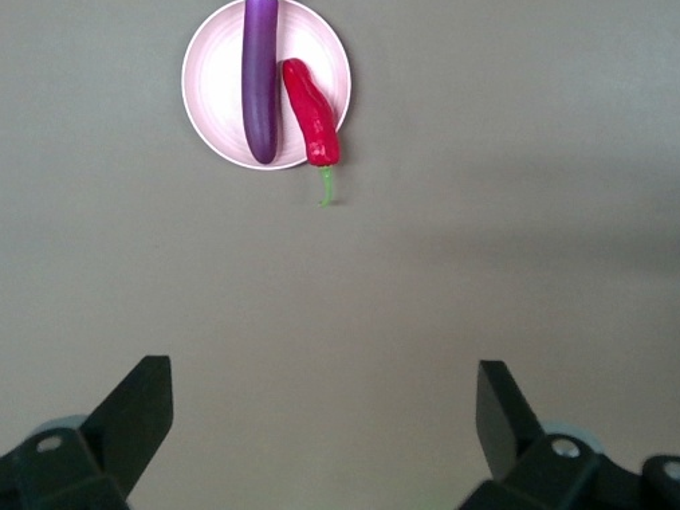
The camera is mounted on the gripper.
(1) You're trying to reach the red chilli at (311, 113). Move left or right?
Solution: Going by the photo, left.
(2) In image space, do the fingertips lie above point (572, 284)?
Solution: Nope.
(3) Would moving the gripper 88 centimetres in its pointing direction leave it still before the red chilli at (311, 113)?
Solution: nope
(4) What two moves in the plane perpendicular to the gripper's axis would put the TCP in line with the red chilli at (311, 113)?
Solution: You'd move 4.3 centimetres left and 11.5 centimetres up.
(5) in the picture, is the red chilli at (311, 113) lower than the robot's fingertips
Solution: Nope.
